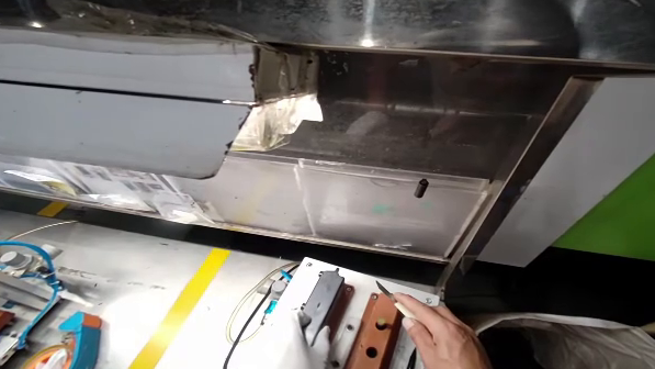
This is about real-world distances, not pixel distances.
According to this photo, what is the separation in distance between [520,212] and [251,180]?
42.8 centimetres

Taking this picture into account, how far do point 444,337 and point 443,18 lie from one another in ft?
1.398

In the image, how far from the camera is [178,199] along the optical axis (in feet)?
2.322

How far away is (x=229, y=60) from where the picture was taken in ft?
0.429

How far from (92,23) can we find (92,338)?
908 millimetres

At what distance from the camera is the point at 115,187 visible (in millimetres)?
722

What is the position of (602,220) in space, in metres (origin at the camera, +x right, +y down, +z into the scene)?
(0.552, 0.095, 0.685)

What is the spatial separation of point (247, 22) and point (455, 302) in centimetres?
181.1

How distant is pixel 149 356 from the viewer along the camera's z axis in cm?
81.3

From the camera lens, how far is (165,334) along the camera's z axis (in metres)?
0.837

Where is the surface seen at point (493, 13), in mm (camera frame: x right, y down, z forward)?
(65, -88, 120)

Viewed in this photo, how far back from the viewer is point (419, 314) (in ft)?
1.470

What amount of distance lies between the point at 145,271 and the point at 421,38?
3.295 ft

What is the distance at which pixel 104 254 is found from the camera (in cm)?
97.5

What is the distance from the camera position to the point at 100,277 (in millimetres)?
935

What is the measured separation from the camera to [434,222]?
22.61 inches

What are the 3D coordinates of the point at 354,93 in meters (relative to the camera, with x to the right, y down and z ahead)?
(0.073, -0.317, 0.872)
